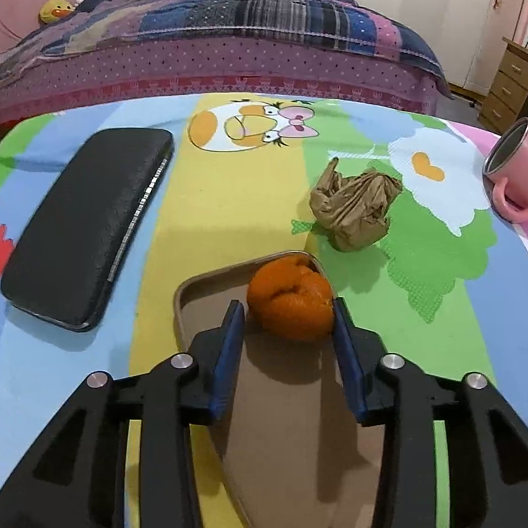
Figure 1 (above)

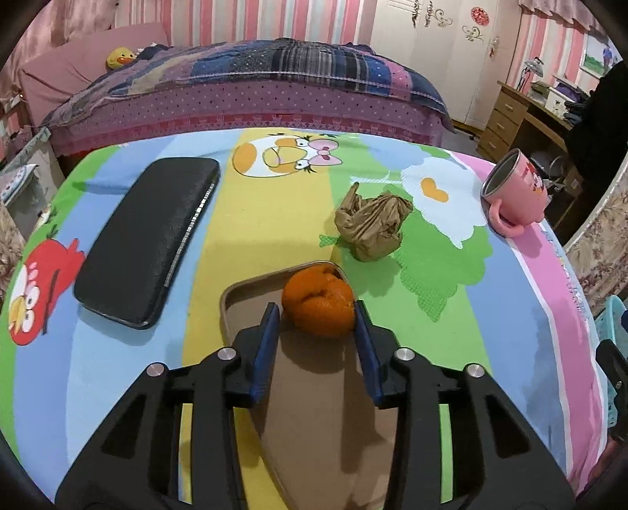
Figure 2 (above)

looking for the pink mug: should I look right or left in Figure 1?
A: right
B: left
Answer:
A
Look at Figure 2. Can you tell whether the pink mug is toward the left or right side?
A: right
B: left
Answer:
A
